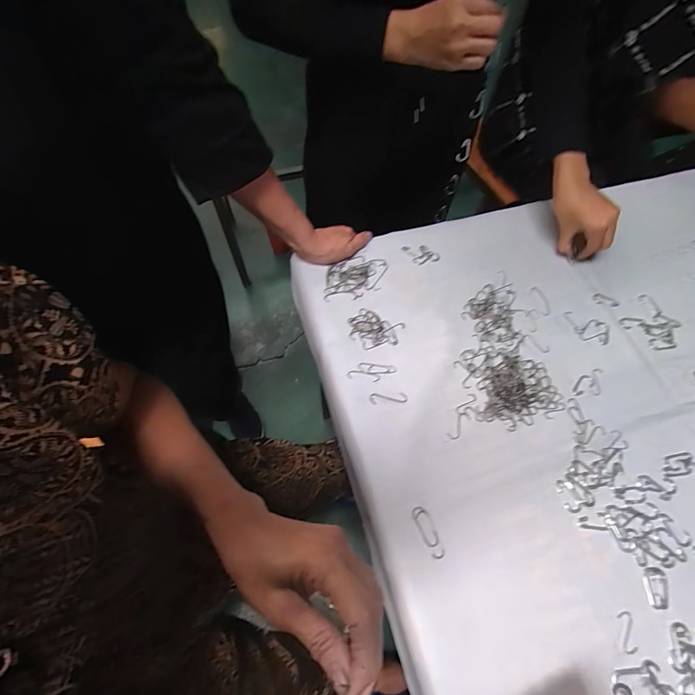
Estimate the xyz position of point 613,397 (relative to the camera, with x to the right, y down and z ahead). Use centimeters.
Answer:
(34.8, 6.5, 48.9)

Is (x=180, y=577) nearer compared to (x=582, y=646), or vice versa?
(x=582, y=646)

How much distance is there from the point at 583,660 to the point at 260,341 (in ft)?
3.93

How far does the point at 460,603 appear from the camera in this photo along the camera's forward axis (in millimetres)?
378

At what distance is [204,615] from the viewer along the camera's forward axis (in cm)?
45.1

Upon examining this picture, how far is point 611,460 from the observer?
45.1 centimetres

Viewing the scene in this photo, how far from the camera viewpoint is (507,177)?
3.061 feet

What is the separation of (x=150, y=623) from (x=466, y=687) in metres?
0.30

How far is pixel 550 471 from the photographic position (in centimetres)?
44.5

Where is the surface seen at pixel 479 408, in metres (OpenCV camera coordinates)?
(0.168, 0.078, 0.477)

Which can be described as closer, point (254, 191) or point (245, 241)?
point (254, 191)

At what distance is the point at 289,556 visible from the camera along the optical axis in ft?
0.75

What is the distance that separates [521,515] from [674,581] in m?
0.16

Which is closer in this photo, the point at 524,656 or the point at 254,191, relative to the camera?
the point at 524,656

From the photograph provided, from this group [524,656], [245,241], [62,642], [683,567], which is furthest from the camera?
[245,241]

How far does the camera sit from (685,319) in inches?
21.54

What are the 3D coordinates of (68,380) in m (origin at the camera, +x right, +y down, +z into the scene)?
(-0.174, 0.021, 0.233)

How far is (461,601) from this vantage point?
37.9 centimetres

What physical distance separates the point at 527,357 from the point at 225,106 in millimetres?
473

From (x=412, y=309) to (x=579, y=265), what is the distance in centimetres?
28.7

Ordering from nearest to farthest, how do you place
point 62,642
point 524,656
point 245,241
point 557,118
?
point 62,642 < point 524,656 < point 557,118 < point 245,241

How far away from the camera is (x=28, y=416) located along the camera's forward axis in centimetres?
19.8

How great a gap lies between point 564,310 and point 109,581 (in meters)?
0.64
